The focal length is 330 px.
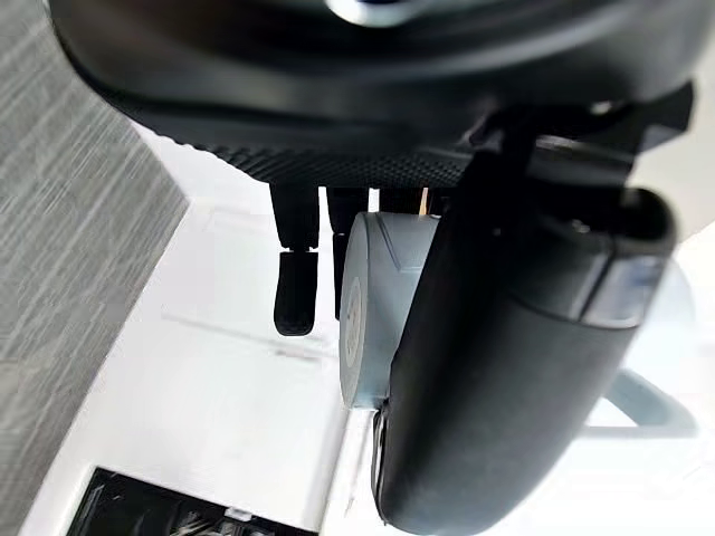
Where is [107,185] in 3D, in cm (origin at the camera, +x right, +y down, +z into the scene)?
(-72.4, -26.4, 90.3)

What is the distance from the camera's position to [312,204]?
133mm

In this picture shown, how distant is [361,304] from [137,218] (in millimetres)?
1195

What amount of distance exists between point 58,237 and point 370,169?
1053 millimetres

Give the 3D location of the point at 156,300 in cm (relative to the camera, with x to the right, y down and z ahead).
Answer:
(-65.6, 5.4, 100.7)

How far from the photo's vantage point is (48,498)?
83.4 centimetres

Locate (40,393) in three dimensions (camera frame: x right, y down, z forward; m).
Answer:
(-0.840, 0.279, 0.823)

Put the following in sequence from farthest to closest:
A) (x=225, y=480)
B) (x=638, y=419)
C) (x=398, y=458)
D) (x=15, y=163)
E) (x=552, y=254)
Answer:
1. (x=225, y=480)
2. (x=15, y=163)
3. (x=638, y=419)
4. (x=398, y=458)
5. (x=552, y=254)

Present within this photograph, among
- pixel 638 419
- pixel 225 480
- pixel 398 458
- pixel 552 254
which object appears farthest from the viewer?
pixel 225 480

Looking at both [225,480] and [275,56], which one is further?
[225,480]

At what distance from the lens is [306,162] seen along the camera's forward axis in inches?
3.18

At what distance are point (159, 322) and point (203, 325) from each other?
136 millimetres

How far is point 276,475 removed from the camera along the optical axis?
2.792 ft

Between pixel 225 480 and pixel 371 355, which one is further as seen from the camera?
pixel 225 480

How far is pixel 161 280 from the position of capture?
3.377 ft

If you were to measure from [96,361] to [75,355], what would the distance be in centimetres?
7.4

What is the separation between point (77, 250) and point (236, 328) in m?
0.44

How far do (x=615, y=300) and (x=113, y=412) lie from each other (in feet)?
3.90

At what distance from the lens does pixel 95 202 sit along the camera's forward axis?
879 mm

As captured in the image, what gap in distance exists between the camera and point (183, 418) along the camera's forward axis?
0.90 m

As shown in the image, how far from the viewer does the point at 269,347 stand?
37.58 inches

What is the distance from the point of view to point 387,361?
8.5cm

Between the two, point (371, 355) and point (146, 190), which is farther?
point (146, 190)
